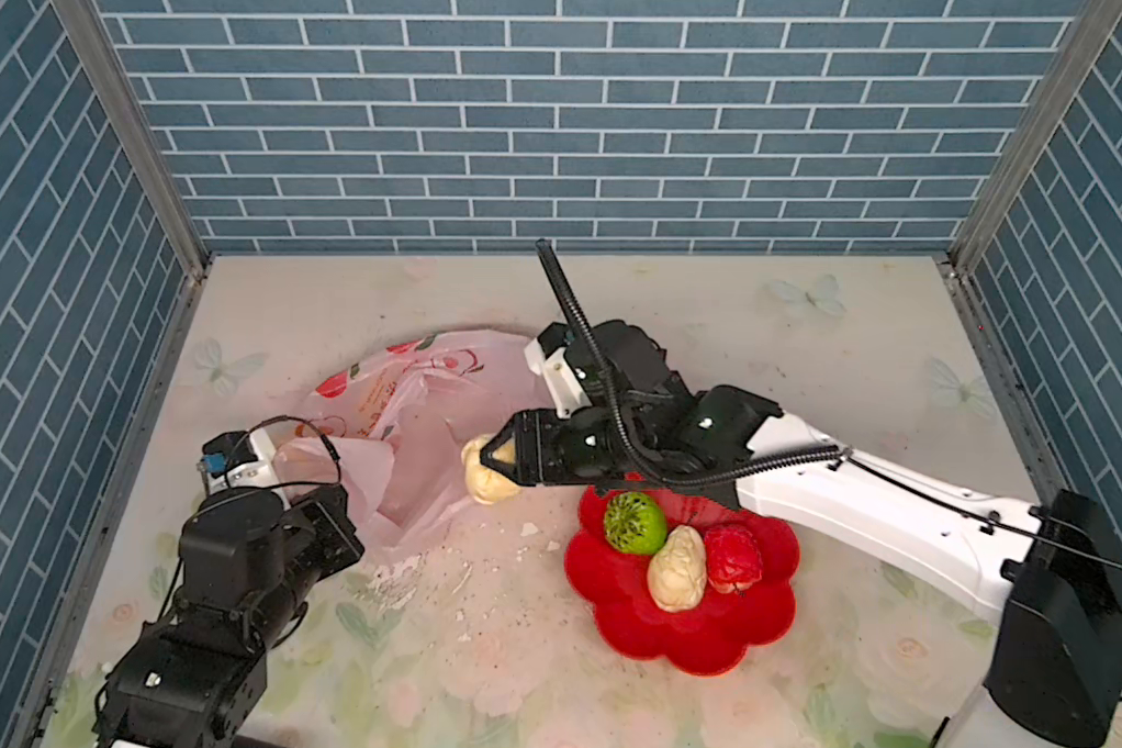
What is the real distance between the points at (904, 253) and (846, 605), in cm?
61.5
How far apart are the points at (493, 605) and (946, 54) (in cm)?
86.8
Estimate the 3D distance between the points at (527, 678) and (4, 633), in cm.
54.1
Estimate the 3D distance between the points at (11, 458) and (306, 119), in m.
0.533
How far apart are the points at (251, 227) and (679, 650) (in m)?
0.862
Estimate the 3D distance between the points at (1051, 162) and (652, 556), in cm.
75.5
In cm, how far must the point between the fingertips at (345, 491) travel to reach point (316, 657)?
22.2
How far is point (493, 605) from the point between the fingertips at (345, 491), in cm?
23.6
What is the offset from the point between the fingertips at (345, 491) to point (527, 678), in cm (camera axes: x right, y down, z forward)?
17.1, 21.2, 8.2
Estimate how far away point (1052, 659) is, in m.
0.441
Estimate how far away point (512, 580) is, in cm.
91.6
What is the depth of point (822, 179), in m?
1.168
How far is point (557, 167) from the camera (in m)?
1.147
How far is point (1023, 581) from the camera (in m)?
0.451
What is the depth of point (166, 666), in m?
0.519
